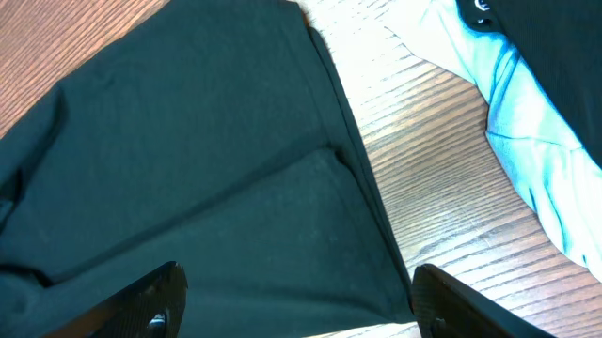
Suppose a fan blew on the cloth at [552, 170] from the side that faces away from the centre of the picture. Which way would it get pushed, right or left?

left

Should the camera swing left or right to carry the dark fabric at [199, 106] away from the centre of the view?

right

